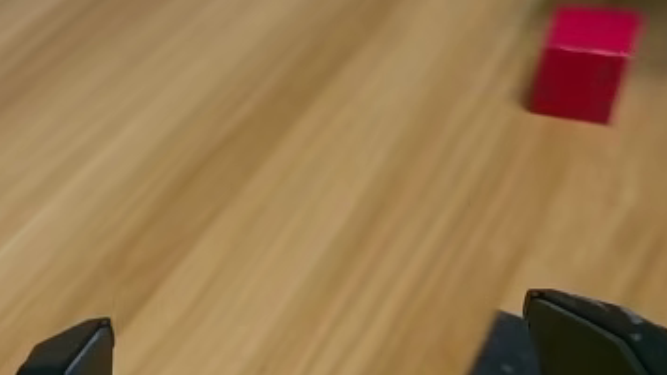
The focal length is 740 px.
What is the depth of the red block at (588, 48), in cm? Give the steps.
Actual size ≈ 5.2 cm
Edge pixels: (567, 117), (601, 9)
Apparent size = √((601 - 567)² + (117 - 9)²) = 113 px
Distance = focal length × actual size / apparent size = 740 × 5.2 / 113 = 34.1 cm
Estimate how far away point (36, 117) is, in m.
0.410
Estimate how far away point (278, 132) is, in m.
0.389
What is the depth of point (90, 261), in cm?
34.3
